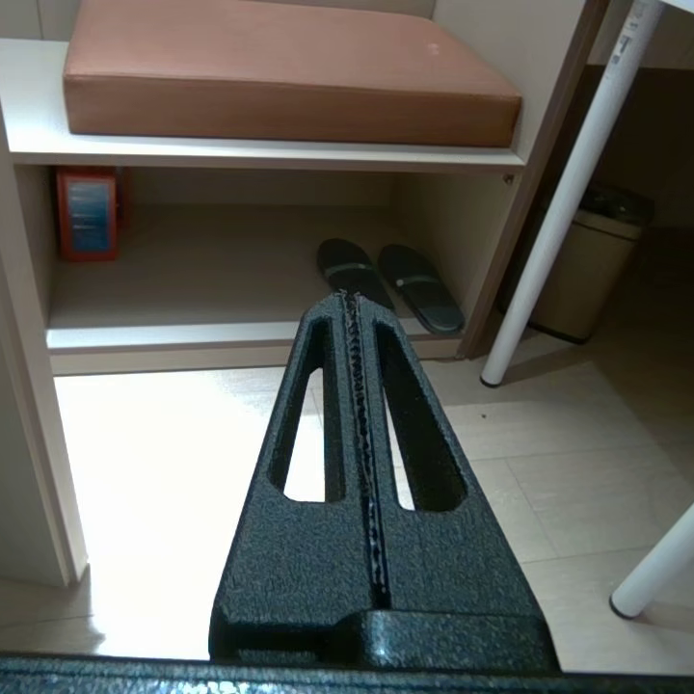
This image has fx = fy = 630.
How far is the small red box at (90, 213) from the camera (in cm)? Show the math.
Physical span ~ 11.3 cm
Endpoints: (57, 215), (118, 212)
Apparent span = sqrt((118 - 57)**2 + (215 - 212)**2) = 61 px
Distance from the camera = focal length * physical span / apparent span = 630 * 11.3 / 61 = 116.7 cm
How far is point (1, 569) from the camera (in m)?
0.808
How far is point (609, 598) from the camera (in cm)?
90.0
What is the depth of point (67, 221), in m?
1.212
